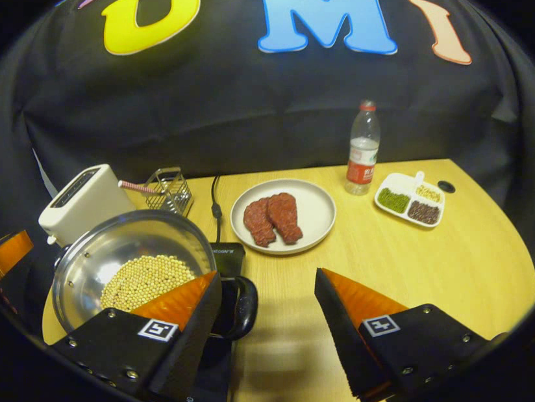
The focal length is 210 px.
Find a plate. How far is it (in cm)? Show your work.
Location: (315, 204)
Edges: (230, 216), (335, 216)
Size in the image = 335 − 230 = 105 px
Actual size ≈ 20.8 cm
Distance = focal length × actual size ÷ size in the image = 210 × 20.8 ÷ 105 = 41.6 cm
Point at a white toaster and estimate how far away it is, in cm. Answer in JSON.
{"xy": [90, 201], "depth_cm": 28.6}
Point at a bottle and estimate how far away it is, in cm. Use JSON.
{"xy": [364, 139], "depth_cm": 37.5}
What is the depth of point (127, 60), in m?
0.330
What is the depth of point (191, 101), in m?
0.430
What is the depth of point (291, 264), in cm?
33.4
